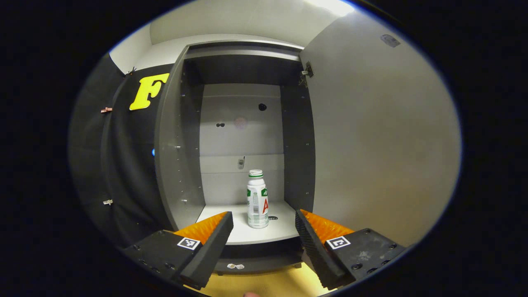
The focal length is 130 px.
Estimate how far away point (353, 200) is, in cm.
17.0
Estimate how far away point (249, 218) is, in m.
0.337
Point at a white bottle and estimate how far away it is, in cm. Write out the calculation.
Pixel: (257, 199)
Edges: (247, 199), (268, 198)
Size in the image = √((268 - 247)² + (199 - 198)²) = 21 px
Actual size ≈ 5.4 cm
Distance = focal length × actual size / size in the image = 130 × 5.4 / 21 = 33.4 cm
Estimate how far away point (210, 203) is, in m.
0.495
